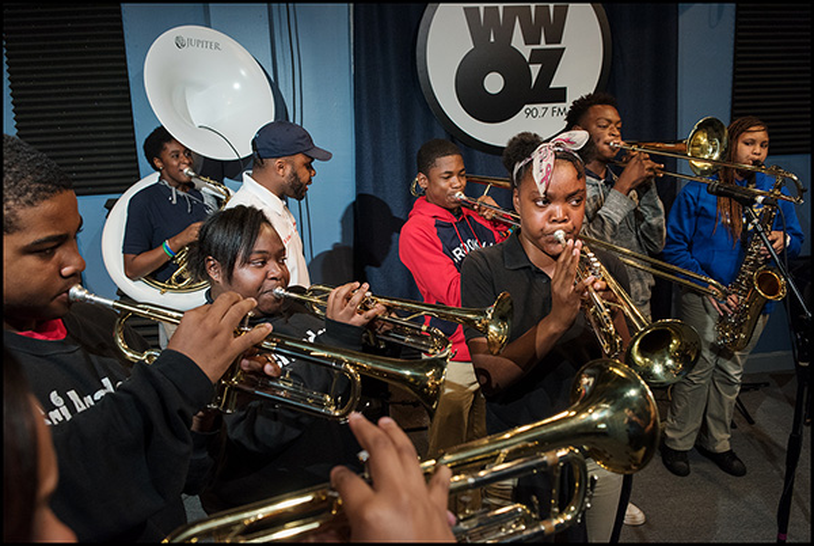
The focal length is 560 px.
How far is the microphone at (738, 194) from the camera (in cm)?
307.0
